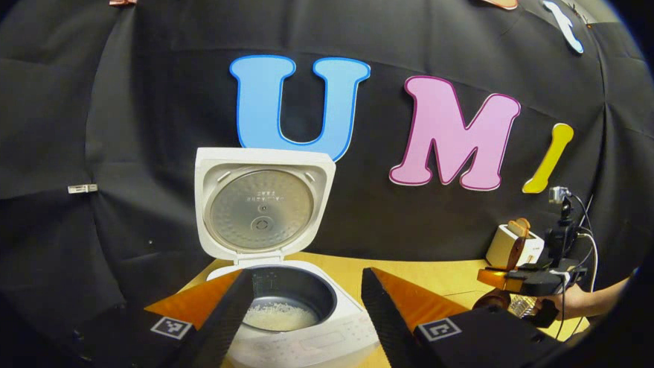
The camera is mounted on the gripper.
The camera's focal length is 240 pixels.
From the camera, how far is pixel <414, 131> (cm)?
Answer:
54.5 cm
Find the distance between pixel <120, 100> and the camera. Measure in cm.
Answer:
46.7 cm
How far is pixel <130, 150> to pixel <149, 276> (cm)?
Answer:
49.5 cm
Okay, pixel <359, 61> versus pixel <149, 276>: which one's closer to the camera?
Answer:
Pixel <359, 61>
